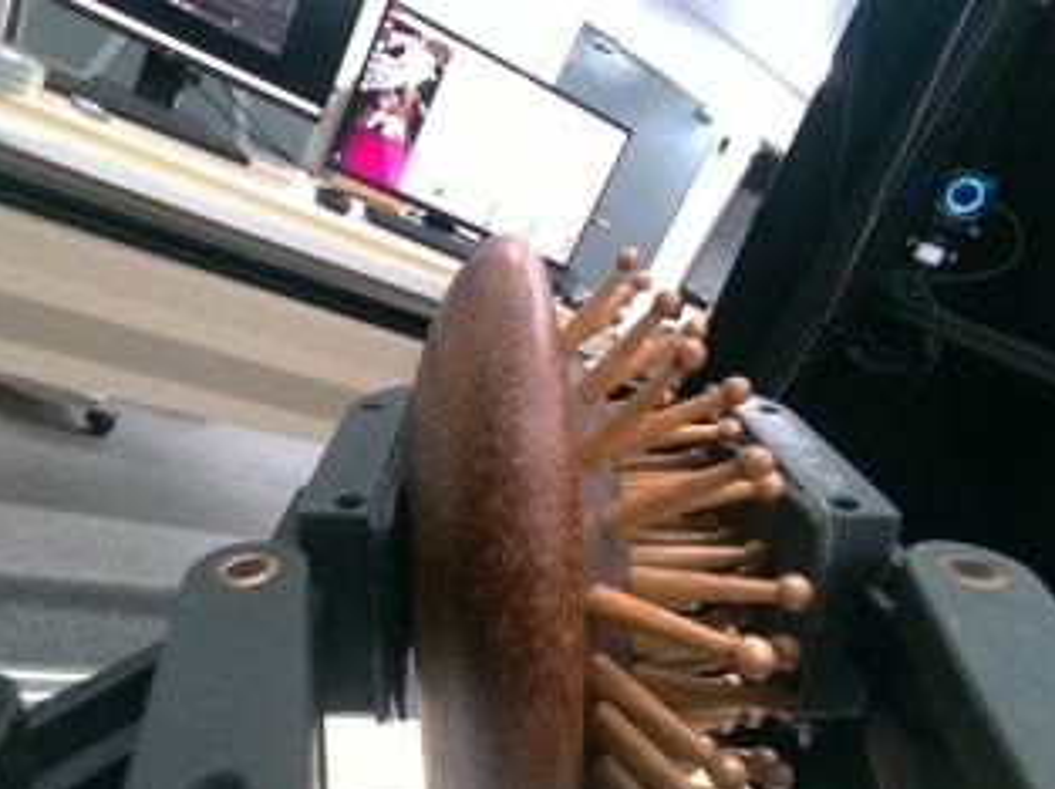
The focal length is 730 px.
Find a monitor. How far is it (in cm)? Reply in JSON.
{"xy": [460, 136], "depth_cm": 159.5}
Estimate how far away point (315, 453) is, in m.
2.10
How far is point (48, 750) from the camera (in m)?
0.06
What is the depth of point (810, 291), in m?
1.29
